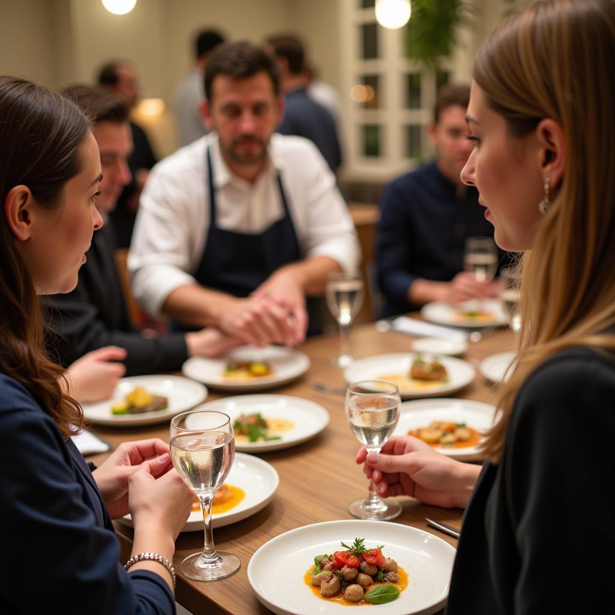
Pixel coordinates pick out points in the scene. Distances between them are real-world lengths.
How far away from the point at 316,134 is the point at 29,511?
16.3 ft

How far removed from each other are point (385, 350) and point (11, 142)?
5.11 ft

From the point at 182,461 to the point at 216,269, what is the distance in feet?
6.29

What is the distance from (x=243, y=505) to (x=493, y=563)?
58 centimetres

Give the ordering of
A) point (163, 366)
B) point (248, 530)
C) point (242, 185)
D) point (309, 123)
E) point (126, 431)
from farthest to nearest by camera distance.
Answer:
1. point (309, 123)
2. point (242, 185)
3. point (163, 366)
4. point (126, 431)
5. point (248, 530)

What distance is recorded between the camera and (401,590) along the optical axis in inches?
42.9

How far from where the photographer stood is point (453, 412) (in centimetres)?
180

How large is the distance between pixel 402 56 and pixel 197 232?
15.5ft

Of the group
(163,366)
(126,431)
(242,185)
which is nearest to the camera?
(126,431)

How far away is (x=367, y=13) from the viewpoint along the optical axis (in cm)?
740

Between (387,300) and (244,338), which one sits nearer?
(244,338)

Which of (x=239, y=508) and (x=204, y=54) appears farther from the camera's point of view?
(x=204, y=54)

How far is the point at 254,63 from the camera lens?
112 inches

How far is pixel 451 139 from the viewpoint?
3.33 m

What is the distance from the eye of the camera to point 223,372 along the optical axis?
217 centimetres

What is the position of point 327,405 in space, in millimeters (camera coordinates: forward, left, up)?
(1934, -51, -248)

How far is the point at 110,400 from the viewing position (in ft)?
6.42

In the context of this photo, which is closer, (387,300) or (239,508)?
(239,508)

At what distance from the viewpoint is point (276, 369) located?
2.19 meters

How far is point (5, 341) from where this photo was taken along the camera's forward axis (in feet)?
3.28

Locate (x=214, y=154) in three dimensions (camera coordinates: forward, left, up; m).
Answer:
(3.03, 0.37, 0.61)

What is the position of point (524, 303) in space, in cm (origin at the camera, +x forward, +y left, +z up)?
(105, -30, 1)

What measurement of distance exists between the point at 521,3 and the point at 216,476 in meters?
4.92
